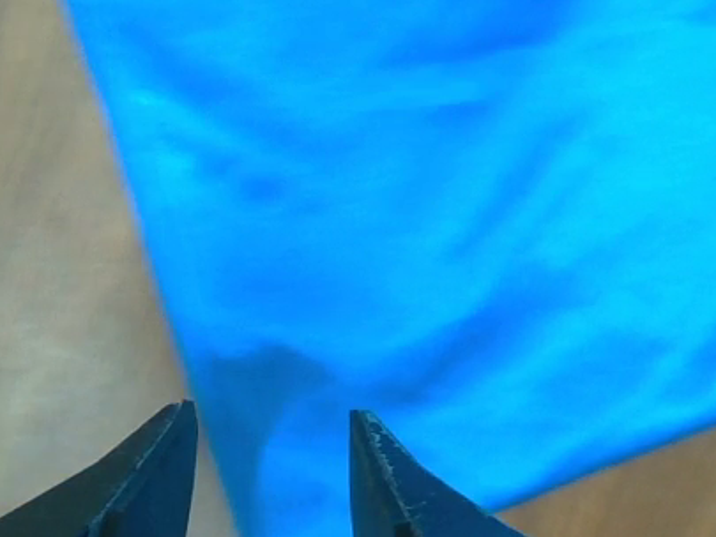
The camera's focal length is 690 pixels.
1. What depth would a depth sensor at the camera report for the surface at <453, 214>?
Roughly 7.9 in from the viewpoint.
2. Where along the depth axis is the surface at <45, 142>, counting from the camera?
Close to 7.1 in.
3. How far away does the surface at <527, 36> sit from the point where this was shot?
Roughly 7.9 in from the viewpoint.
4. Any idea how far the surface at <228, 405> is from the surface at <45, 142>?
3.5 in
5. Depth estimate for the surface at <228, 405>, please.
I'd estimate 7.7 in.
6. Please report how much more distance separates the camera from the surface at <534, 525> than from the surface at <151, 218>.
The gap is 1.2 in.
7. Depth estimate for the surface at <426, 258>, please.
Roughly 7.9 in from the viewpoint.
